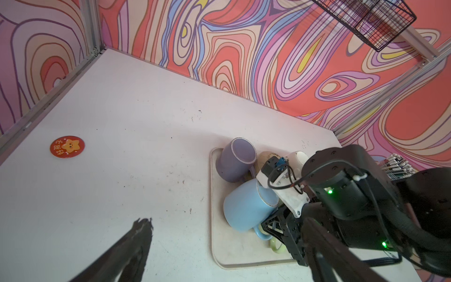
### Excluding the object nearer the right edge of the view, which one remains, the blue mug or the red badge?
the red badge

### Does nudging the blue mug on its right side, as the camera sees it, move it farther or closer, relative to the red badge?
closer

